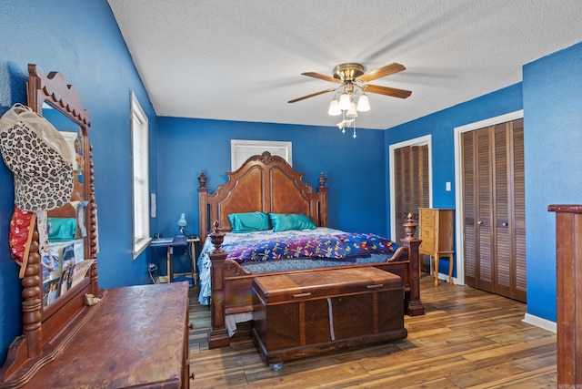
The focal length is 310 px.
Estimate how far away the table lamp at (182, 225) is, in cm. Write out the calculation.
Endpoints: (184, 212), (180, 234)
Actual size ≈ 32.8 cm
Size in pixels = √((184 - 180)² + (234 - 212)²) = 22 px
Depth = focal length × actual size / size in pixels = 310 × 32.8 / 22 = 462.2 cm
